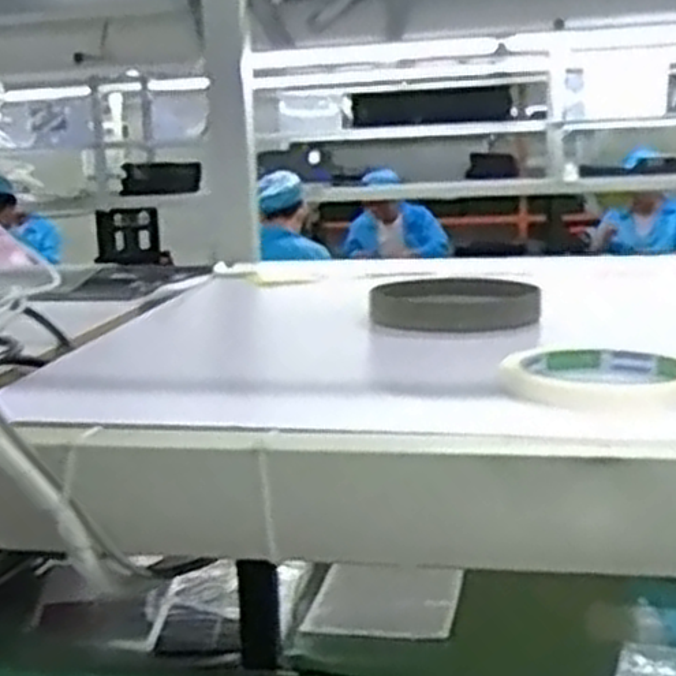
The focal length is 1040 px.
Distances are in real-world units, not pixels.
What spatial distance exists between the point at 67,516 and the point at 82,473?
0.066 ft

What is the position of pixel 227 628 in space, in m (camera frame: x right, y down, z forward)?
(-0.138, 0.364, 1.283)

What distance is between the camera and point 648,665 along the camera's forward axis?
1155mm

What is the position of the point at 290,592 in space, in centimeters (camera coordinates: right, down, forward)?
(-6.5, 34.5, 139.9)

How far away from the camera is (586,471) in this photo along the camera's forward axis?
0.42 metres

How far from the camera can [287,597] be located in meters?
1.38

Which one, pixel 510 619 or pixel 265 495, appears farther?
pixel 510 619

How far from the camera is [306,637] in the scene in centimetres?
130.4

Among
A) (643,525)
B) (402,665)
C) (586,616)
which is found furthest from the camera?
(586,616)

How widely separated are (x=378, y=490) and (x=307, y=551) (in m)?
0.04

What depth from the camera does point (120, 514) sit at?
447mm

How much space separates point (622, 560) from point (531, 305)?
297mm

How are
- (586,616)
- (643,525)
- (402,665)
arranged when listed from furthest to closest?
1. (586,616)
2. (402,665)
3. (643,525)

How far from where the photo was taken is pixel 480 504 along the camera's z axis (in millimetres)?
423

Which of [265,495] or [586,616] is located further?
[586,616]

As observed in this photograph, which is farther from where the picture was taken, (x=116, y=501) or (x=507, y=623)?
(x=507, y=623)

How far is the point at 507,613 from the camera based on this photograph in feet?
4.30

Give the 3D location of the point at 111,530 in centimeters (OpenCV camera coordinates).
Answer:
(-10.0, 8.5, 44.8)

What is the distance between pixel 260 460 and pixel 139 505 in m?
0.06

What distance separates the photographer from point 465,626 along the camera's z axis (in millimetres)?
1294

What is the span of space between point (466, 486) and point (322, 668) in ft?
2.71

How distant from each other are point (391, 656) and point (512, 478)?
0.86 m

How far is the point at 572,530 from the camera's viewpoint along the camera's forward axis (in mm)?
420
